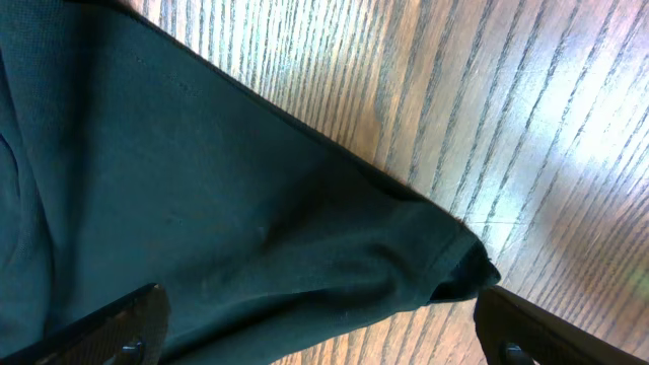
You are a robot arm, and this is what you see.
How far ahead of the fingertips is the fabric at pixel x=174, y=188, measured along the gripper's pointing direction? 0.077 m
Do we move right or left to line up with the fabric at pixel x=174, y=188? Left
